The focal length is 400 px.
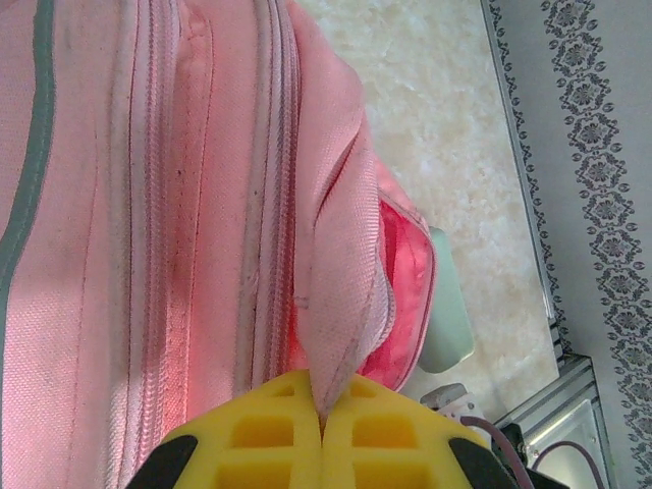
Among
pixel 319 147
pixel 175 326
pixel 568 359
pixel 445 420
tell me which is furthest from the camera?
pixel 568 359

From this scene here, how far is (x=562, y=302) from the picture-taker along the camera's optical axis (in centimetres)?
70.9

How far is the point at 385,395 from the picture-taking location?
0.079 m

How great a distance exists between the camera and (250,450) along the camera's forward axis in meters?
0.061

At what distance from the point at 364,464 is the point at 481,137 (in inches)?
24.25

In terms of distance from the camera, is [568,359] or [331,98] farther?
[568,359]

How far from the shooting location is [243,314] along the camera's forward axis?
0.366 ft

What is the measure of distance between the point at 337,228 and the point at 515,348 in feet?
2.019

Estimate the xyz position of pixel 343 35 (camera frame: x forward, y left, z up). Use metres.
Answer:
(0.487, -0.030, 0.260)

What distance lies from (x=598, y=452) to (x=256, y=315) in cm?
83.9

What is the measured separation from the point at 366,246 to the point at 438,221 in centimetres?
48.6

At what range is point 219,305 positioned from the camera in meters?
0.116

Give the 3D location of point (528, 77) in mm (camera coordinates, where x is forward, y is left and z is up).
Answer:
(663, -349, 284)

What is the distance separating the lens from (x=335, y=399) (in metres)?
0.075

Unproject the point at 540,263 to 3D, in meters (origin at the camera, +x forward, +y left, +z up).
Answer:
(0.661, -0.367, -0.026)

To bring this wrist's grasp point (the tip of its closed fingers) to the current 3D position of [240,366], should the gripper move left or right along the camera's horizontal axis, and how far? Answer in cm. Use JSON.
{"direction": "left", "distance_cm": 2.3}

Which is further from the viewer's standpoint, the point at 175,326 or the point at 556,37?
the point at 556,37

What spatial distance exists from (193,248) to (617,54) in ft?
2.233

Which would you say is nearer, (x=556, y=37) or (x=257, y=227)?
(x=257, y=227)

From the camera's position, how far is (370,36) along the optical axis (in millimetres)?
506

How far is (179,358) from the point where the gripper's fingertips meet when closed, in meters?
0.051

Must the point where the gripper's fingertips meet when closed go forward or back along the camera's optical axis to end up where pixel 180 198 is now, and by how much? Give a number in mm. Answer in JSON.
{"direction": "forward", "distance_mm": 30}

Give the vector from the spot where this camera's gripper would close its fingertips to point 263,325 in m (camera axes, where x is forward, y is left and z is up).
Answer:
(0.015, 0.016, 0.013)

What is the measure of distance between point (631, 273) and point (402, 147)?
0.413 meters

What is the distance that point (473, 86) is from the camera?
0.592 metres

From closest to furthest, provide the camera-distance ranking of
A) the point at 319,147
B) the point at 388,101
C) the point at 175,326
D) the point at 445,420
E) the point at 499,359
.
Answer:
the point at 445,420 < the point at 319,147 < the point at 175,326 < the point at 388,101 < the point at 499,359

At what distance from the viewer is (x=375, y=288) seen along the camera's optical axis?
0.266 feet
